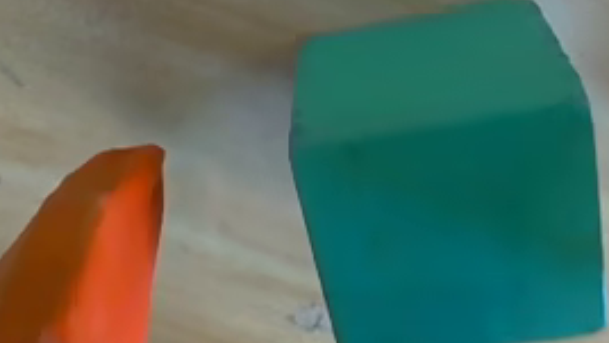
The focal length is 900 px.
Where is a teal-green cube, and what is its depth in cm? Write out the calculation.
Position in the image: (444, 162)
Opposite edges: (303, 207), (595, 157)
Size in pixels = sqrt((595 - 303)^2 + (207 - 157)^2) = 296 px
True size: about 4.0 cm
Distance from the camera = focal length * true size / size in pixels = 900 * 4.0 / 296 = 12.2 cm
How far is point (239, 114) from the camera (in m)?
0.161
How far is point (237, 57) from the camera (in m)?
0.156
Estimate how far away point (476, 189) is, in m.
0.122
